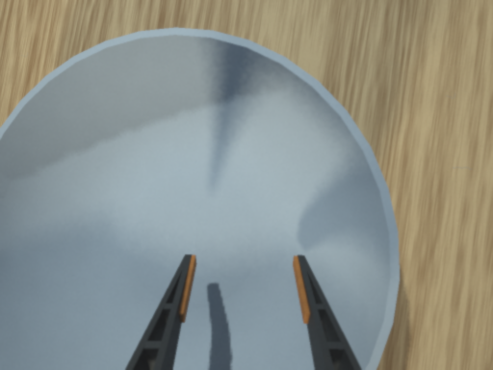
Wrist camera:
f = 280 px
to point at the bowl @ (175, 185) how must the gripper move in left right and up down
3.7 cm left, then 1.8 cm up
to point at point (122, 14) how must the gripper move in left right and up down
7.1 cm left, then 9.6 cm up
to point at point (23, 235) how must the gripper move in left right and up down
10.8 cm left, then 0.3 cm up
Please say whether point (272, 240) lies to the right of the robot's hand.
yes
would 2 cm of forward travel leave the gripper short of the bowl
yes
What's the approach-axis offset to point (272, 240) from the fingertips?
1.4 cm
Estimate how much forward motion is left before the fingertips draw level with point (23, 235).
1.3 cm
